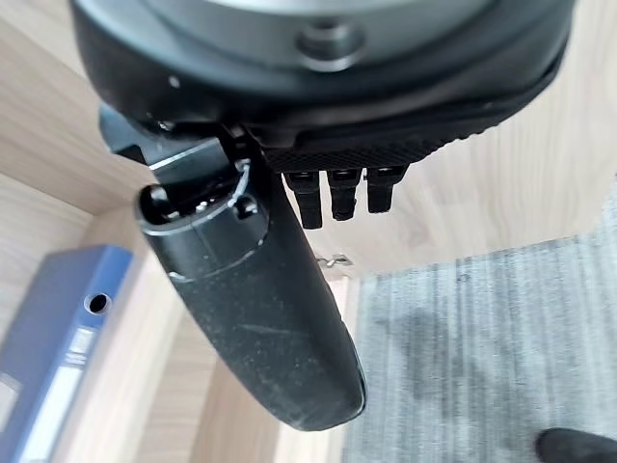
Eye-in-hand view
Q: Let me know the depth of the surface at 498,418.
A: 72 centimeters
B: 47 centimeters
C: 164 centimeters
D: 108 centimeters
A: B
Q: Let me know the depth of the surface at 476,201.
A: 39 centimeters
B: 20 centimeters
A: A
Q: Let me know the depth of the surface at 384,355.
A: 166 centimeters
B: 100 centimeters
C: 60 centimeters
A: C
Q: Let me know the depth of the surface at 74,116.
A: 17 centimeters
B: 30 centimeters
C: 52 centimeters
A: B
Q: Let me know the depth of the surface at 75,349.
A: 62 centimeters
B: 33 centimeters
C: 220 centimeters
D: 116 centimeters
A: B
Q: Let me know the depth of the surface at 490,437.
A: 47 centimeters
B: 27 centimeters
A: A
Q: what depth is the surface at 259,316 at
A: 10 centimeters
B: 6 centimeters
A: B
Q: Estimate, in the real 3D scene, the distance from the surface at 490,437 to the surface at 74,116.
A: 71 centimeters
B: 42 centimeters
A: A
